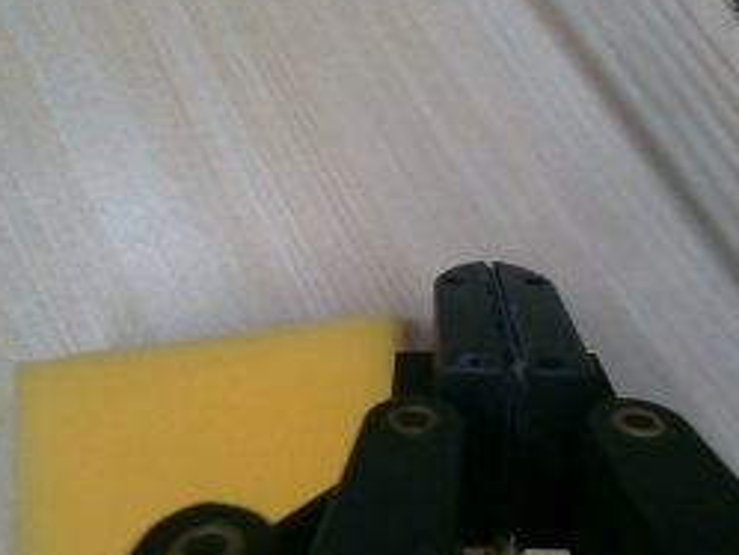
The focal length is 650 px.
| less depth (the point at column 22, row 43 vs the point at column 375, row 280) | point at column 375, row 280 |
| range to the point at column 503, row 357 (cm) | 7.9 |
| est. distance the point at column 22, row 43 to the point at column 503, row 357 (cm) | 15.3 |
| viewer distance to the point at column 627, row 244 (cm) | 13.7 |
